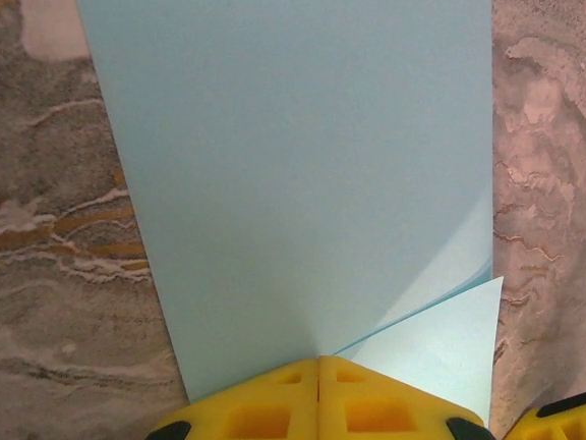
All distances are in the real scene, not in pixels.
| the point at (521, 118) ↔ the point at (197, 351) distance | 12.0 centimetres |
| estimated depth of the point at (394, 106) | 9.5 centimetres |
| the point at (521, 118) camera distance | 12.6 centimetres |
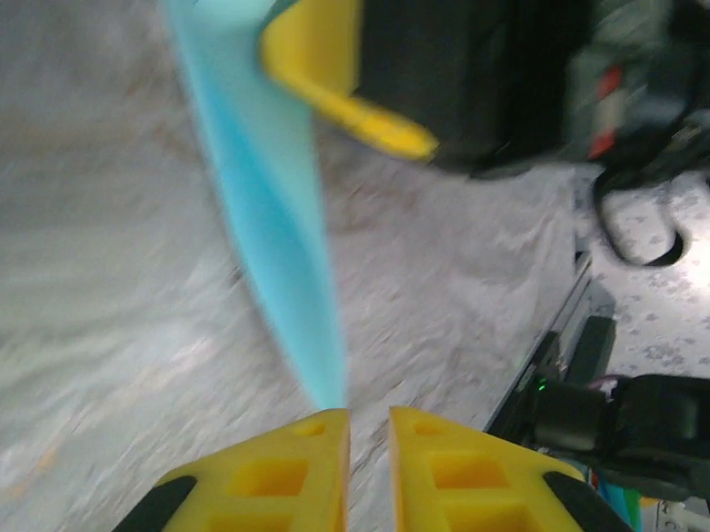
| the point at (563, 305) ↔ the point at (528, 130) distance | 44.0 centimetres |
| estimated depth of the point at (563, 305) | 51.0 centimetres |
| the point at (251, 67) camera distance | 13.9 centimetres |
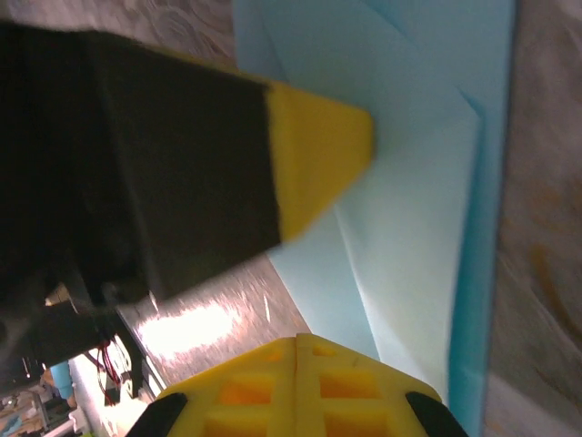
| the point at (245, 87) ↔ the point at (559, 170) distance | 6.5 centimetres |
| estimated depth of the point at (245, 398) | 7.3 centimetres |
| the point at (245, 87) camera distance | 6.8 centimetres |
